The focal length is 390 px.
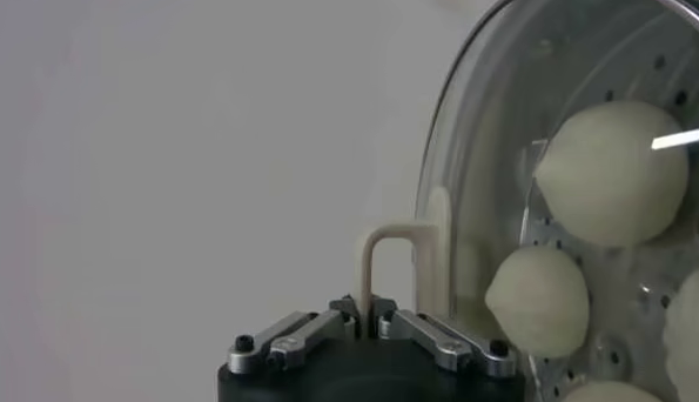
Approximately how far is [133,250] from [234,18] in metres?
0.32

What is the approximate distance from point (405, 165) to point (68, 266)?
444 millimetres

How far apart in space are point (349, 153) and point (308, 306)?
0.21 metres

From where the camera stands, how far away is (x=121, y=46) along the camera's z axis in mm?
475

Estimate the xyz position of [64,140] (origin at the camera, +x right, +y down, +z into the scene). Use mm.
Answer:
(-349, -74, 466)

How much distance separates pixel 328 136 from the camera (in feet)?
1.68

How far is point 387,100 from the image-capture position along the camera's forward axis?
0.52 metres

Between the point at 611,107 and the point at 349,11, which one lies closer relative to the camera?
the point at 611,107

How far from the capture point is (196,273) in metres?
0.49

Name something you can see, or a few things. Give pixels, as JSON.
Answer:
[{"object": "glass cover", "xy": [485, 166]}]

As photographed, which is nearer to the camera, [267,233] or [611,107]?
[611,107]

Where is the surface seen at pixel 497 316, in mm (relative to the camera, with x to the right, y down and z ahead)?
(103, 80, 266)

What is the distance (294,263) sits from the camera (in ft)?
1.66

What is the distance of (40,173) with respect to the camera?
1.516ft

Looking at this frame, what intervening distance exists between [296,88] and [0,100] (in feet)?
1.15

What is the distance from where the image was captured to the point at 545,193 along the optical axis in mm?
220

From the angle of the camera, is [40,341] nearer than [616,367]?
No

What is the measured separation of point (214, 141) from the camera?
496 mm
